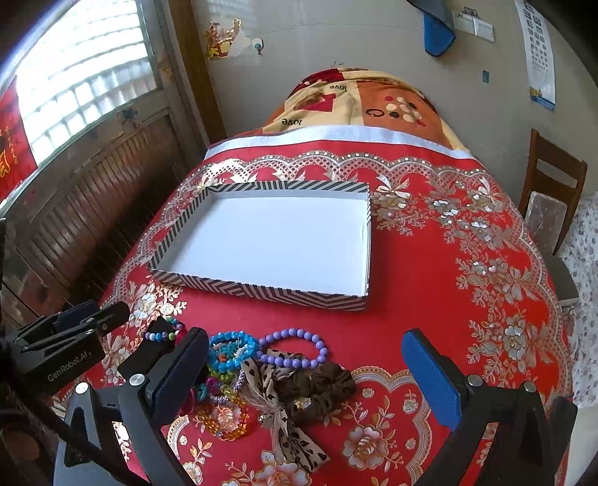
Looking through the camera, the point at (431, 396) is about 7.2 centimetres away.
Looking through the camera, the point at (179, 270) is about 34.2 centimetres away.
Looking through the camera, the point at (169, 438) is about 17.9 centimetres away.
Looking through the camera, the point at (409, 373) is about 20.5 centimetres away.
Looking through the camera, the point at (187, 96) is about 58.2 centimetres away.
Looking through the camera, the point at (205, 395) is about 20.6 centimetres away.
